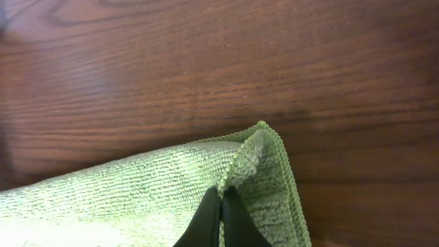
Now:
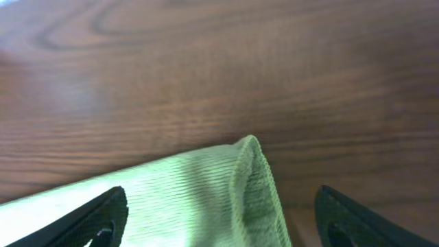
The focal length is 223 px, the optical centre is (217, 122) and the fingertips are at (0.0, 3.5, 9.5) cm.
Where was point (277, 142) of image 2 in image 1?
[298, 112]
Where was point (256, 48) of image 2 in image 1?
[274, 9]
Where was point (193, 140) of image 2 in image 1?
[206, 113]
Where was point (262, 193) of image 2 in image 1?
[272, 171]
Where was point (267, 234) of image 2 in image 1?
[278, 211]
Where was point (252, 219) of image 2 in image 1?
[260, 197]
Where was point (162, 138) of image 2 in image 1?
[174, 111]
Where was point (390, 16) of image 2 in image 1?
out of view
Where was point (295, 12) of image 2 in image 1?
out of view
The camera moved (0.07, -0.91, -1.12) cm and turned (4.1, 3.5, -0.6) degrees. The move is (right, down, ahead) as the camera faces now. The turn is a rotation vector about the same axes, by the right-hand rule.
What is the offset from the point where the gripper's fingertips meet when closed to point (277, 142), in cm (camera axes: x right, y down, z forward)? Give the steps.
In image 1: (298, 112)
Lens distortion: small
Without the rotation = (298, 112) rotated by (-4.1, -3.5, 0.6) degrees = (283, 129)
Parallax in y = 129 - 142 = -13 px
Pixels from centre = 129 - 122 = 7 px
Depth = (focal length * move down - pixels from centre * move ahead) / parallax = (223 * (-0.91) - 7 * (-1.12)) / (-13) = (-202.93 - (-7.84)) / (-13) = -195.09 / (-13) = 15.0 cm
Right of the camera = (x - centre x) * depth / focal length = (277 - 217) * 15.0 / 223 = 4.0 cm
Down from the camera = (y - centre y) * depth / focal length = (142 - 122) * 15.0 / 223 = 1.3 cm
From the fingertips = (right, down, depth) - fingertips = (4.0, 1.3, 15.0) - (0.0, 3.5, 9.5) = (4.0, -2.2, 5.5) cm
Between the fingers? no
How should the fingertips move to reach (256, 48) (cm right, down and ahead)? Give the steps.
In image 1: (274, 9)
Lens distortion: small
Without the rotation = (274, 9) rotated by (-4.1, -3.5, 0.6) degrees = (259, 30)
Parallax in y = 30 - 48 = -18 px
Pixels from centre = 30 - 122 = -92 px
Depth = (focal length * move down - pixels from centre * move ahead) / parallax = (223 * (-0.91) - (-92) * (-1.12)) / (-18) = (-202.93 - 103.04) / (-18) = -305.97 / (-18) = 17.0 cm
Right of the camera = (x - centre x) * depth / focal length = (256 - 217) * 17.0 / 223 = 3.0 cm
Down from the camera = (y - centre y) * depth / focal length = (48 - 122) * 17.0 / 223 = -5.6 cm
From the fingertips = (right, down, depth) - fingertips = (3.0, -5.6, 17.0) - (0.0, 3.5, 9.5) = (3.0, -9.1, 7.5) cm
Between the fingers? no
